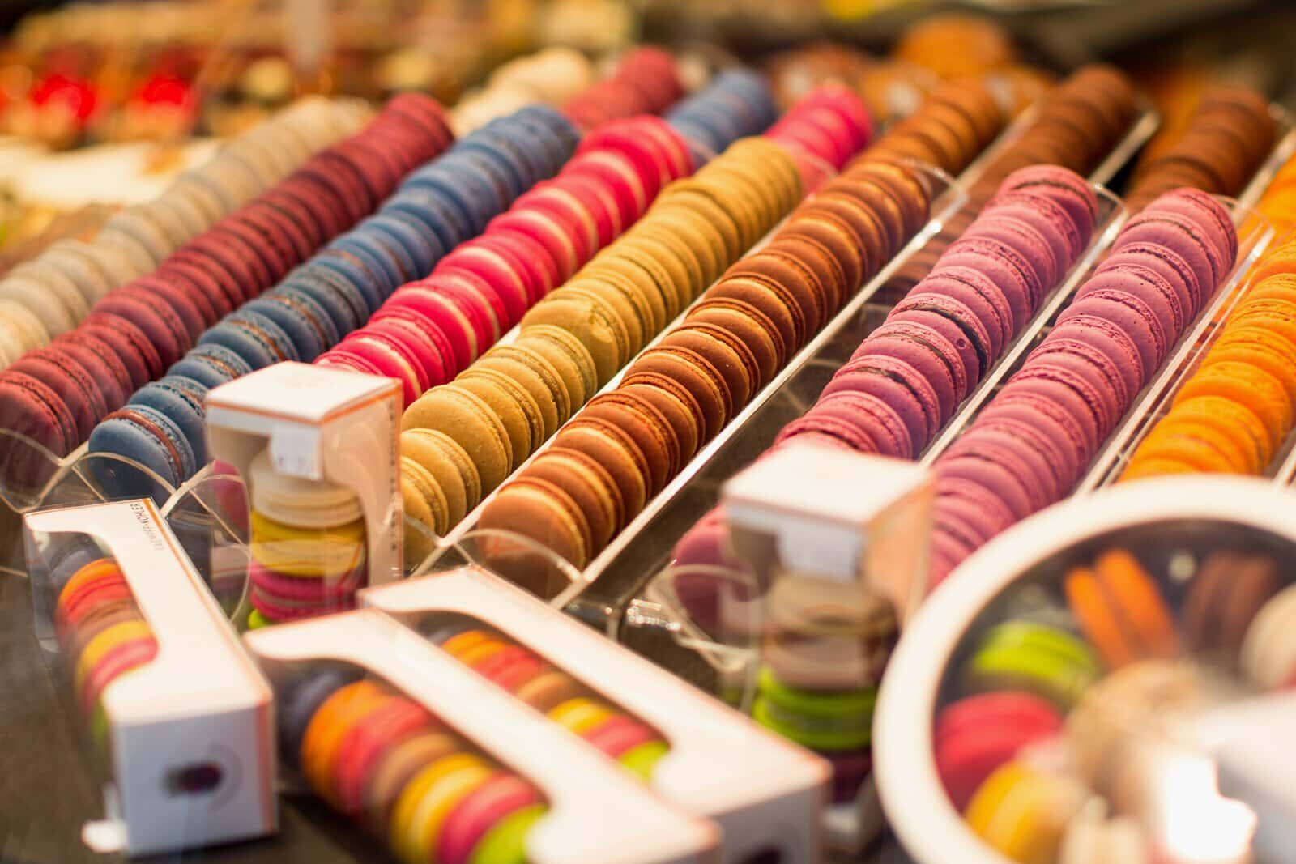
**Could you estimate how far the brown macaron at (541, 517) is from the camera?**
33.2 inches

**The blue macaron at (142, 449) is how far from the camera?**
36.2 inches

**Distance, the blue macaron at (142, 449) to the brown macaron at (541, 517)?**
7.2 inches

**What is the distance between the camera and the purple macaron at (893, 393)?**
34.3 inches

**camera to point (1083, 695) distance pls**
28.3 inches

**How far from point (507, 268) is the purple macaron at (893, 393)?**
8.5 inches

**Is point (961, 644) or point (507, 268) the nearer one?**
point (961, 644)

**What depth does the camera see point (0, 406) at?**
36.9 inches

